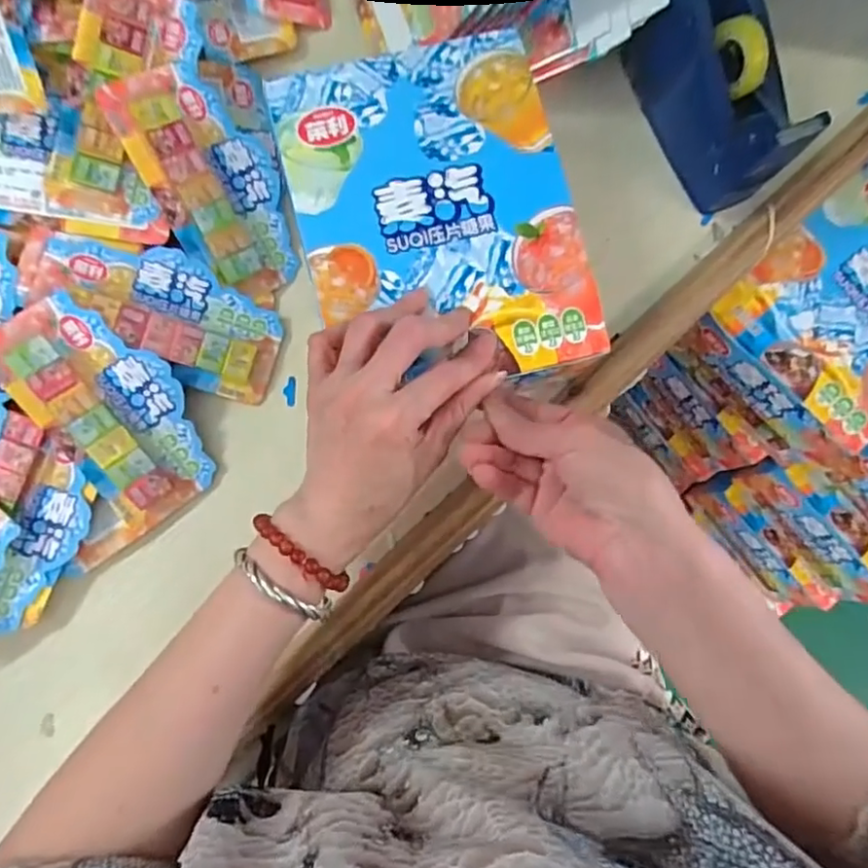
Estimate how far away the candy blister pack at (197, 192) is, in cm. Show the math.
Edges: (142, 72), (271, 307)
True size ≈ 17.6 cm
Size in the image = √((271 − 142)² + (307 − 72)²) = 268 px
Focal length ≈ 610 px
Distance = focal length × true size / size in the image = 610 × 17.6 / 268 = 40.1 cm
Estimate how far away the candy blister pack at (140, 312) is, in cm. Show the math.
Edges: (28, 236), (276, 363)
True size ≈ 17.8 cm
Size in the image = √((276 − 28)² + (363 − 236)²) = 279 px
Distance = focal length × true size / size in the image = 610 × 17.8 / 279 = 38.9 cm
